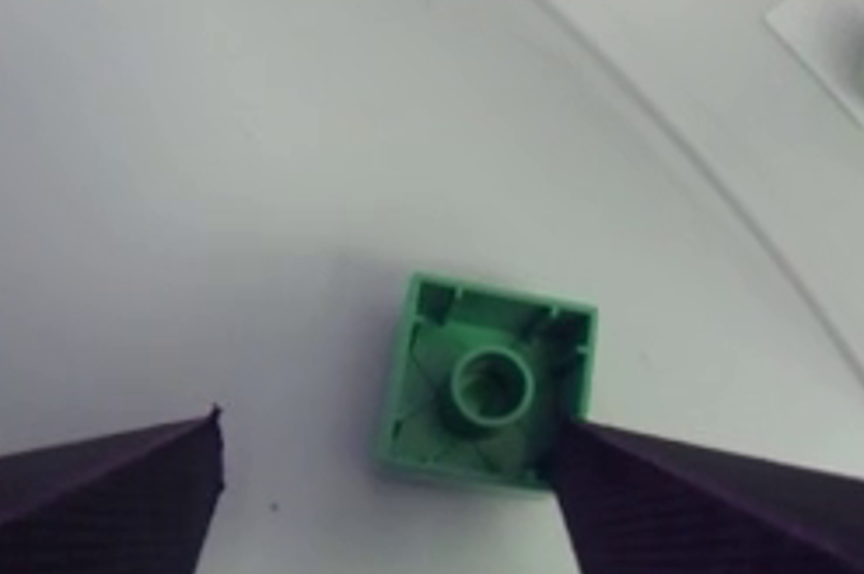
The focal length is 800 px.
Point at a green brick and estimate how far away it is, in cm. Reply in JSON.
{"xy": [494, 344], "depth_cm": 12.5}
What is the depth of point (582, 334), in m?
0.13
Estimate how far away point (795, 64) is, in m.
0.18
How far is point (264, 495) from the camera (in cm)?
13.4
